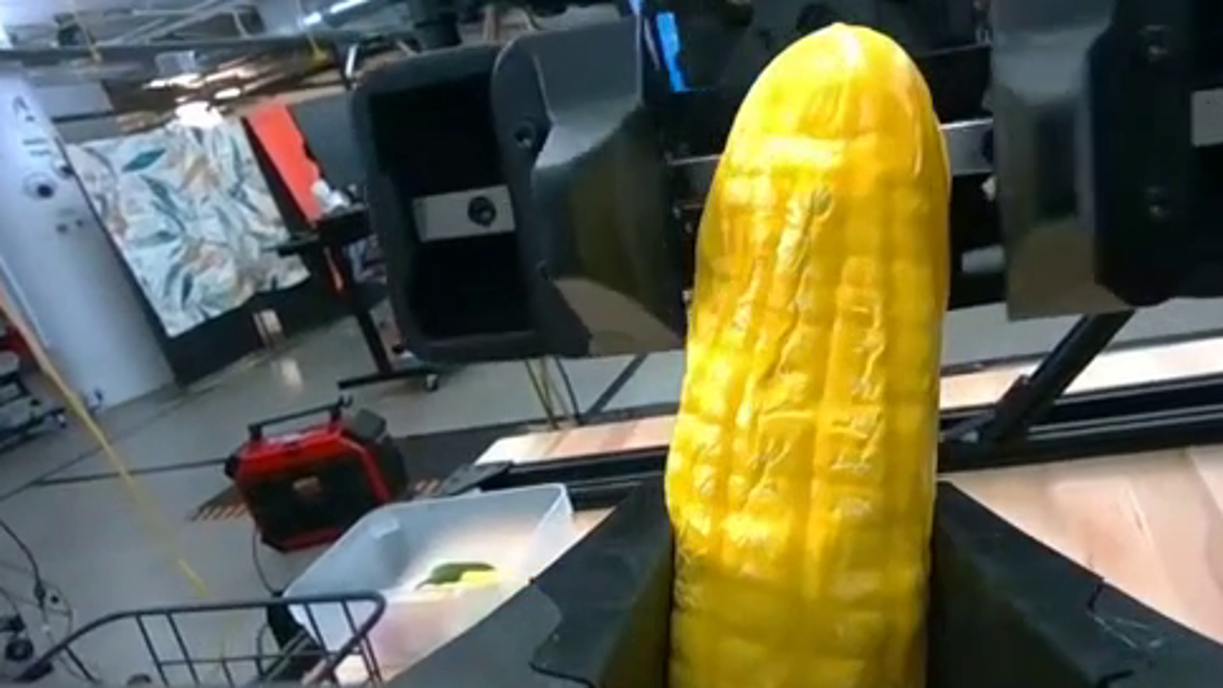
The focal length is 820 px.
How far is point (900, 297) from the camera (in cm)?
8.6
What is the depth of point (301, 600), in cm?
55.8
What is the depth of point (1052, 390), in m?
0.593
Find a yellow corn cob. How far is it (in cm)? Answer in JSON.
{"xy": [802, 443], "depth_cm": 8.3}
